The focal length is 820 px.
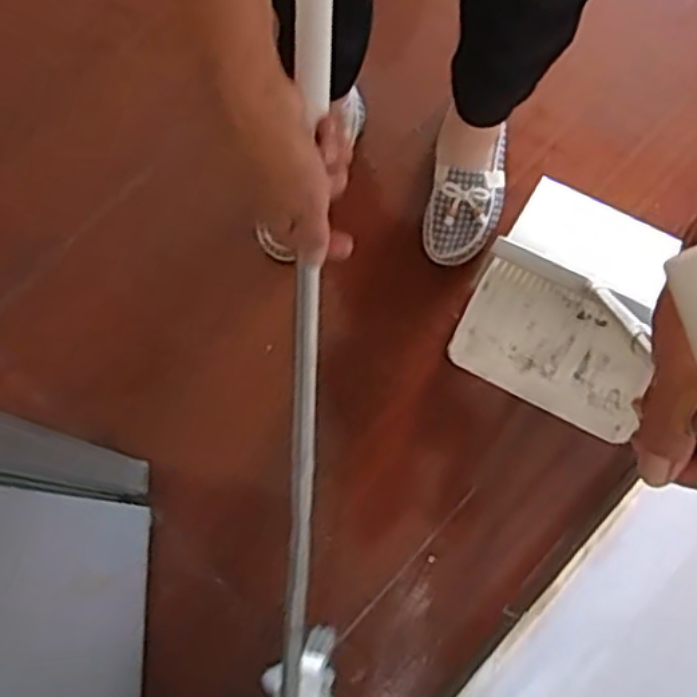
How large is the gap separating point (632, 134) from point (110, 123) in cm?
73.2

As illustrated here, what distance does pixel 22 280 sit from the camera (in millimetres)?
1101

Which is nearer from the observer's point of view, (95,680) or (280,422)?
(95,680)

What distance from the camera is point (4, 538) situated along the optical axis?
94.7cm

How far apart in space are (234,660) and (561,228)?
64.5 centimetres

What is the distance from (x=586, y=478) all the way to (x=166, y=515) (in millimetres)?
515

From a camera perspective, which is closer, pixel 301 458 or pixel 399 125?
pixel 301 458

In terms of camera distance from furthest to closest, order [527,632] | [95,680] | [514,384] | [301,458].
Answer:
1. [514,384]
2. [95,680]
3. [527,632]
4. [301,458]

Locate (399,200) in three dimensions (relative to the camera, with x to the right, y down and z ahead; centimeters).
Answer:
(7.0, -20.3, 110.4)

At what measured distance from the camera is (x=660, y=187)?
1083 mm

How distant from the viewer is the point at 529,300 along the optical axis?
1.040 m

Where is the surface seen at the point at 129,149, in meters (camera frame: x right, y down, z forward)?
(-0.305, -0.280, 1.147)

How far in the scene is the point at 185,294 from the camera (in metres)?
1.040

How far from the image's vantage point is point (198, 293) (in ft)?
3.421

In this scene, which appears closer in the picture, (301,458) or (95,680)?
(301,458)

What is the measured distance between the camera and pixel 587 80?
44.30 inches

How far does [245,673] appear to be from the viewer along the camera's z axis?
0.993 m

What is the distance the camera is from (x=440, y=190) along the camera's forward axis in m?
1.026

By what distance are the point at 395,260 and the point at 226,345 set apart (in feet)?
0.828

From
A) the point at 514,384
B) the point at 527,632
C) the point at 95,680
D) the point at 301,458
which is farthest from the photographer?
the point at 514,384

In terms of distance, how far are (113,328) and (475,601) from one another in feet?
1.804

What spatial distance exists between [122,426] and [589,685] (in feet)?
2.069

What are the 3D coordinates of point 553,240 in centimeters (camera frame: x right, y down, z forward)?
(24.5, -13.0, 96.0)
